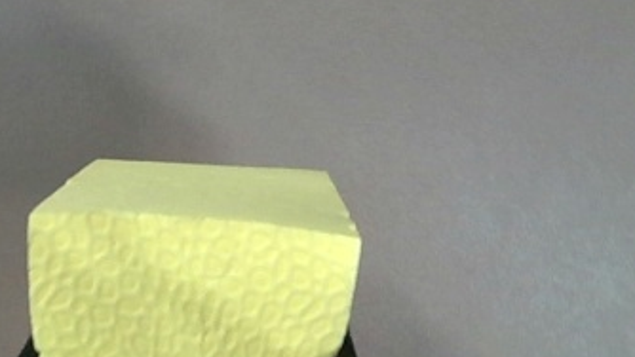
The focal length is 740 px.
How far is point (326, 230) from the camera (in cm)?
13.5
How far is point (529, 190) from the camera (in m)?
0.301
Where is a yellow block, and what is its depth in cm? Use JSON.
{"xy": [192, 287], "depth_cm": 13.5}
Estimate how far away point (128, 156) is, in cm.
31.4
